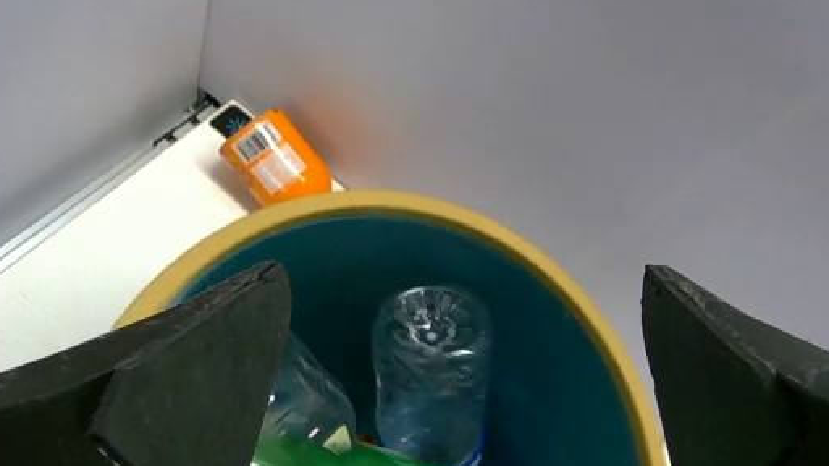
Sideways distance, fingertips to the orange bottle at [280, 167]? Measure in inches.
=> 6.4 inches to the left.
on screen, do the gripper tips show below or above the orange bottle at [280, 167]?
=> Below.
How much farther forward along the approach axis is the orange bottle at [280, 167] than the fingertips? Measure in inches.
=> Approximately 10.6 inches.
